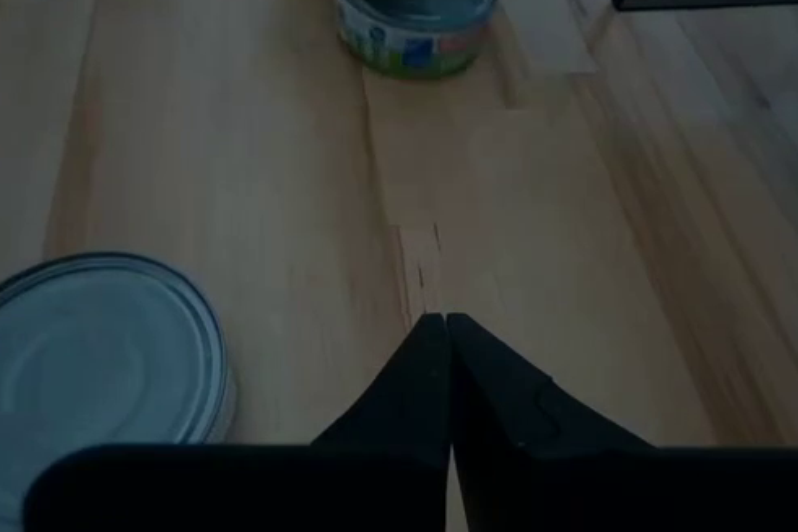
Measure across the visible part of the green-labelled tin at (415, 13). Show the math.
Real size ≈ 7.6 cm
Edge pixels: (338, 13), (490, 13)
Apparent size = 490 − 338 = 152 px
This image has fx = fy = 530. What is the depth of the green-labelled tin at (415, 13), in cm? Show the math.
Depth = focal length × real size ÷ apparent size = 530 × 7.6 ÷ 152 = 26.5 cm
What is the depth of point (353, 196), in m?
0.236
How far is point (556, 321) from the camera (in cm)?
21.5
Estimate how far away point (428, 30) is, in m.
0.255
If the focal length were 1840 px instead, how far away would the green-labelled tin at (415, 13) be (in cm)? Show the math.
Depth = focal length × real size ÷ apparent size = 1840 × 7.6 ÷ 152 = 92.0 cm
